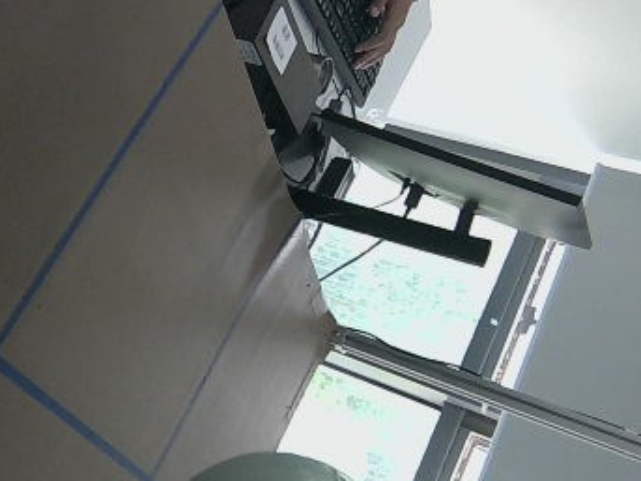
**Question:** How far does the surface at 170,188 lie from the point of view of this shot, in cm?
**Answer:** It's about 85.0 cm away.

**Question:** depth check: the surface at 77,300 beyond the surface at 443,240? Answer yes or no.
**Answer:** no

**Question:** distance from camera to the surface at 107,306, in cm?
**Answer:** I'd estimate 80.8 cm.

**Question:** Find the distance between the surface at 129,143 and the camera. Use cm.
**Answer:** Depth: 76.2 cm.

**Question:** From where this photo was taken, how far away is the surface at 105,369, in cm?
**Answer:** It's about 84.4 cm away.

